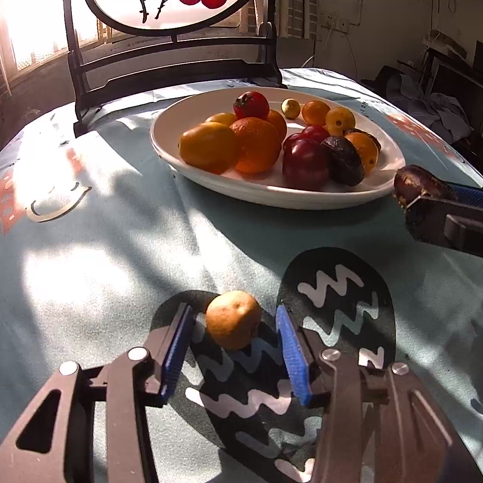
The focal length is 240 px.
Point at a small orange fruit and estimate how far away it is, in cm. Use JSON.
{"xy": [232, 325], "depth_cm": 10.3}
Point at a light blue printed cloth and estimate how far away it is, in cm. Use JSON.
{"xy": [77, 273], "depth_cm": 13.7}
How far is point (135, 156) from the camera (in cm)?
22.4
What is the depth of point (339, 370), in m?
0.065
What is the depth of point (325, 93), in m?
0.366
